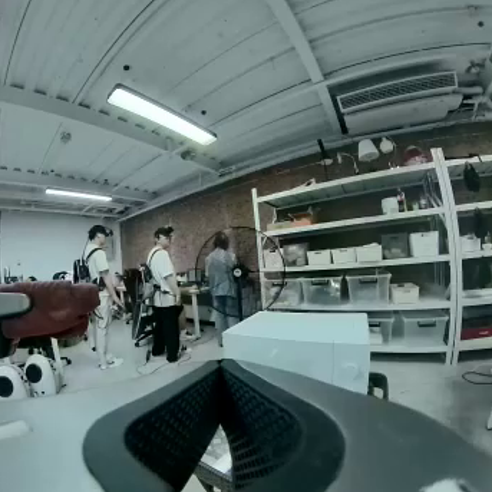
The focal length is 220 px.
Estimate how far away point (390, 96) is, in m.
1.534
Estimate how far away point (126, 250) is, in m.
5.584
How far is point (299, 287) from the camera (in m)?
2.266
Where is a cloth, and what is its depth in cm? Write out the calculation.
Location: (158, 260)
Endpoints: (159, 248), (166, 308)
Size in the image = sqrt((166 - 159)**2 + (308 - 248)**2) = 60 px
Physical size ~ 71.1 cm
Depth = focal length * physical size / size in the image = 220 * 71.1 / 60 = 260.7 cm
